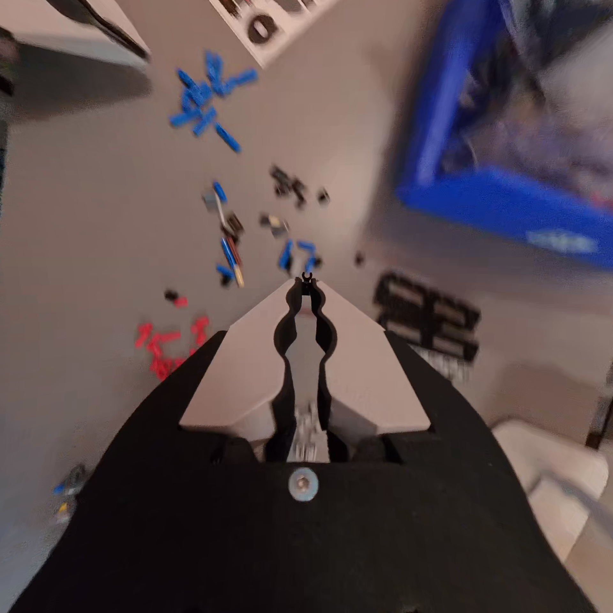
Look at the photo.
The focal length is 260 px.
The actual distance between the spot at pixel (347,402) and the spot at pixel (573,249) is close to 295 mm.
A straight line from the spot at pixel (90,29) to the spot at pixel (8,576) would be 423 mm long.
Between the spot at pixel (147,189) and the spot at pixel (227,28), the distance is 136 mm.
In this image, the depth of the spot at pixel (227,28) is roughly 196 mm.
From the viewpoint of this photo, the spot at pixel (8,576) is 223 mm away.
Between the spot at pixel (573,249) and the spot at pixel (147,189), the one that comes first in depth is the spot at pixel (147,189).
